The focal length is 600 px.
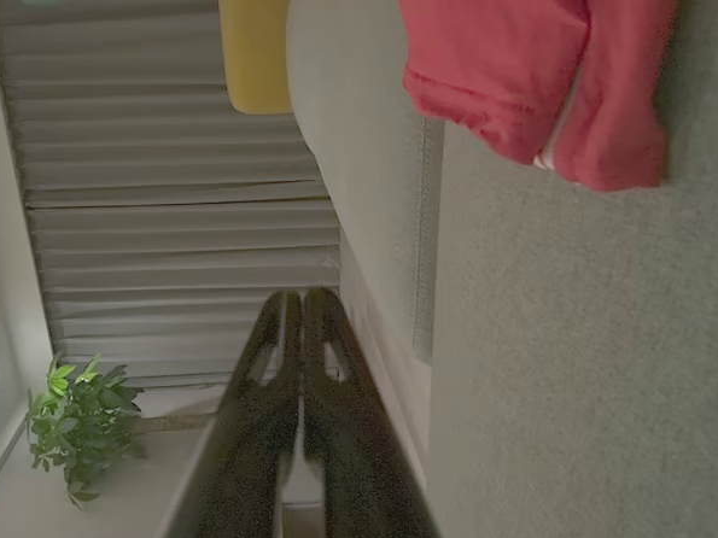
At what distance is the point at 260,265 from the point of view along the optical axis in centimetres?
396.7

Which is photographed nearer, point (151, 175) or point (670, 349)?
point (670, 349)

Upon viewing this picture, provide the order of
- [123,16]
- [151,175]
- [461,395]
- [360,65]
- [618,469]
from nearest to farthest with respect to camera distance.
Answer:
[618,469], [461,395], [360,65], [123,16], [151,175]

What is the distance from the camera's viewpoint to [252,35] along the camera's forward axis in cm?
266.8

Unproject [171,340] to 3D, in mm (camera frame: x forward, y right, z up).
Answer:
(4090, -1318, -507)

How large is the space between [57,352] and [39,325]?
269mm

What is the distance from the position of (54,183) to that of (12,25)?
0.943 m

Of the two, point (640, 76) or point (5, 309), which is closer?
point (640, 76)

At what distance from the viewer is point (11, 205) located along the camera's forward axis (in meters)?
3.513

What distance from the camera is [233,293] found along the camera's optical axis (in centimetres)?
402.0

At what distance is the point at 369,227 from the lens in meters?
0.758

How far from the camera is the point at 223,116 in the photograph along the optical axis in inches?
139.90

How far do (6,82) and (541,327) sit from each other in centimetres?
390.6

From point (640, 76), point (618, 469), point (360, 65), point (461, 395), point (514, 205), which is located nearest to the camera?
point (640, 76)

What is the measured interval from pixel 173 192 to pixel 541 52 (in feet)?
12.259

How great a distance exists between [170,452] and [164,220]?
57.89 inches

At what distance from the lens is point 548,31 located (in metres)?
0.185

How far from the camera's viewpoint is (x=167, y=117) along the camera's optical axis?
3504 millimetres

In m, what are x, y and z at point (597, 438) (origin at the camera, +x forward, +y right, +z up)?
(0.205, 0.078, -0.056)

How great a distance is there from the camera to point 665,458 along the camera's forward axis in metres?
0.174

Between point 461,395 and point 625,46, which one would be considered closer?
point 625,46

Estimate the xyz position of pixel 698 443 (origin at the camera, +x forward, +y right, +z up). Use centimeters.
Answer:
(16.2, 8.7, -4.5)

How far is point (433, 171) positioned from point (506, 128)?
0.407 metres
